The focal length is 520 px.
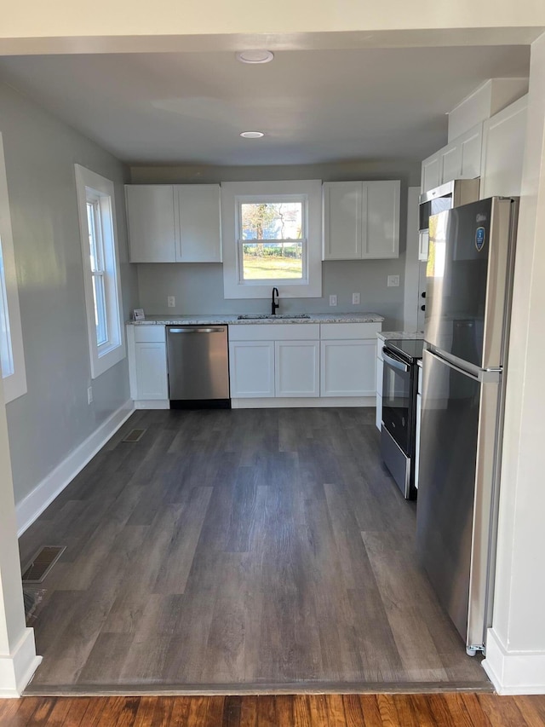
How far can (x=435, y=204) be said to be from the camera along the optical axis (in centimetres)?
332

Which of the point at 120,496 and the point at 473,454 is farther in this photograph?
the point at 120,496

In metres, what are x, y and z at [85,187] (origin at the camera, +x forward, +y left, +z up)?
(4.01, 1.43, 1.35)

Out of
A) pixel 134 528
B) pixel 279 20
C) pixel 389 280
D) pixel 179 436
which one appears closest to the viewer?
pixel 279 20

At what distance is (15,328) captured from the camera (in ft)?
9.30

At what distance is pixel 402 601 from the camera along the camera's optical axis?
2271 mm

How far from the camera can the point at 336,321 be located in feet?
16.6

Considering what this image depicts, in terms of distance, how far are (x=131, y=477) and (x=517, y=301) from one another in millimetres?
2808

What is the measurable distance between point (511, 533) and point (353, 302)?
4.06 m

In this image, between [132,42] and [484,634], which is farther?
[484,634]

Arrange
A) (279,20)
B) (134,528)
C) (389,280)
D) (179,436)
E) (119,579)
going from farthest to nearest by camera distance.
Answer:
(389,280)
(179,436)
(134,528)
(119,579)
(279,20)

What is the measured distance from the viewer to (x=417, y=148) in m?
4.62

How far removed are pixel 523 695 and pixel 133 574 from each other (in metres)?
1.67

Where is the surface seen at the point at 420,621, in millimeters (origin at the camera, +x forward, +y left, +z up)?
(2141, -603, -1054)

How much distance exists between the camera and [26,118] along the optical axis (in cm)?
304

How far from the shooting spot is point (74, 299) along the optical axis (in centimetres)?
375

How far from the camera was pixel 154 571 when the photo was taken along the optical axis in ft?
8.21

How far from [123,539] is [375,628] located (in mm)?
1407

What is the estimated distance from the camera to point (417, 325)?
549cm

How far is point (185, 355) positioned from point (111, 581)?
9.53ft

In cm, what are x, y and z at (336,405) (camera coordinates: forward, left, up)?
(528, -65, -42)

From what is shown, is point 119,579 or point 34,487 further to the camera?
point 34,487

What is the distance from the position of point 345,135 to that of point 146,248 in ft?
7.45
